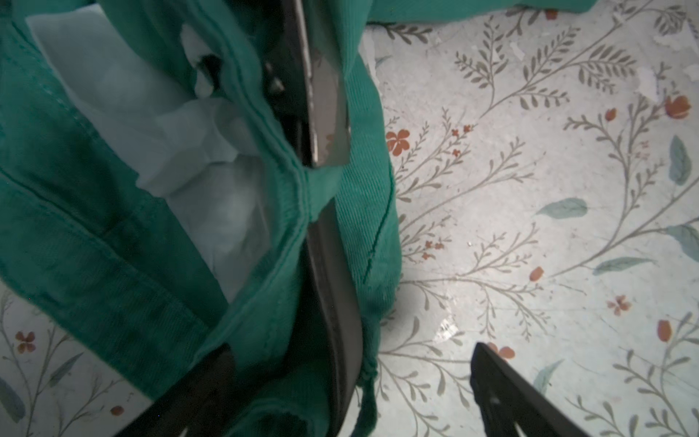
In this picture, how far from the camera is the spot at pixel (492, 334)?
13.3cm

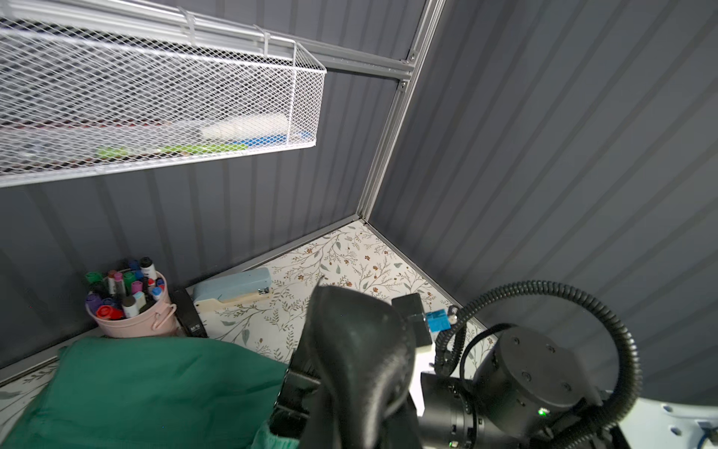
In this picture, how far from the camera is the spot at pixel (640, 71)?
42.8cm

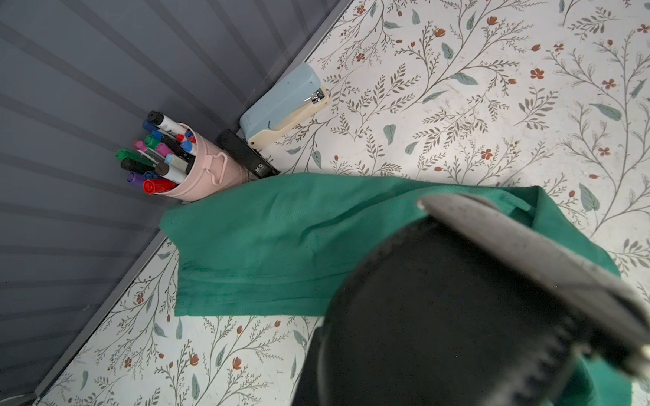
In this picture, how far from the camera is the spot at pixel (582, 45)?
32.4cm

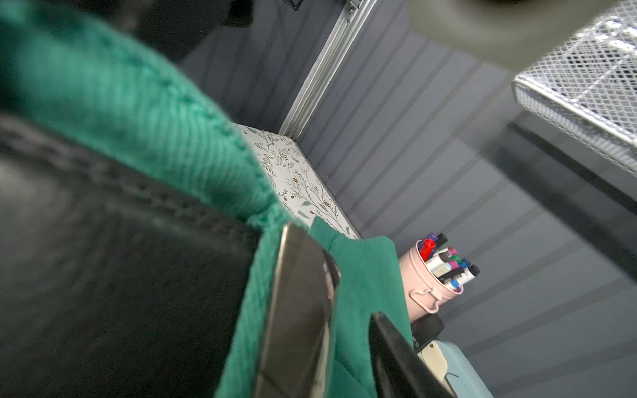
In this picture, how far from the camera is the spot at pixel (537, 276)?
36.3cm

